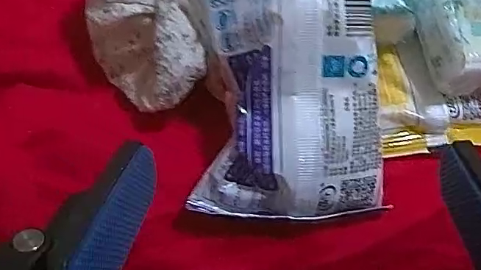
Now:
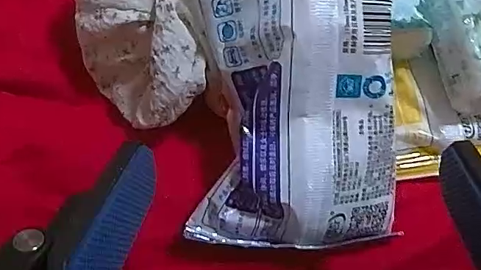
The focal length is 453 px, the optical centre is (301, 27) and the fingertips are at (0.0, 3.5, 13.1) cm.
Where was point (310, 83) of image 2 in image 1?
[298, 64]
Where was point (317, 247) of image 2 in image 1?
[310, 218]
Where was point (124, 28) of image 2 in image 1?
[130, 20]
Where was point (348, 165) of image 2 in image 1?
[335, 139]
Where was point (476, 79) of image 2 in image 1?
[457, 61]
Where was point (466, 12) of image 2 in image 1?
out of view
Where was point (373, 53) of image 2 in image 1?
[355, 35]
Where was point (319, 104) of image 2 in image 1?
[307, 83]
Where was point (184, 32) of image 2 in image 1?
[184, 22]
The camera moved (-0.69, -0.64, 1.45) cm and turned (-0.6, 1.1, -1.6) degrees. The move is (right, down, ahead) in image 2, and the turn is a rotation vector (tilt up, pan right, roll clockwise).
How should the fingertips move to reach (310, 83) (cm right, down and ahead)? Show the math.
In image 1: (298, 64)
Lens distortion: small
With the camera's turn undone = (298, 64) rotated by (0.6, -1.1, 1.6) degrees = (288, 59)
Parallax in y = 59 - 83 = -24 px
Pixels from centre = 59 - 27 = 32 px
Depth = (focal length × move down - pixels from centre × move ahead) / parallax = (453 × (-0.64) - 32 × 1.45) / (-24) = (-289.92 - 46.4) / (-24) = -336.32 / (-24) = 14.0 cm
Right of the camera = (x - centre x) × depth / focal length = (310 - 301) × 14.0 / 453 = 0.3 cm
Down from the camera = (y - centre y) × depth / focal length = (83 - 27) × 14.0 / 453 = 1.7 cm
Offset = (right, down, depth) - fingertips = (0.3, 1.7, 14.0) - (0.0, 3.5, 13.1) = (0.3, -1.8, 0.9) cm
Between the fingers? maybe
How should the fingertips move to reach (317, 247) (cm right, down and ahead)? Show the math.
In image 1: (310, 218)
Lens distortion: too large to triangulate
Depth by eye ≈ 13.7 cm
Right of the camera ≈ 0.5 cm
Down from the camera ≈ 7.3 cm
Offset = (right, down, depth) - fingertips = (0.5, 7.3, 13.7) - (0.0, 3.5, 13.1) = (0.5, 3.8, 0.6) cm
Between the fingers? no
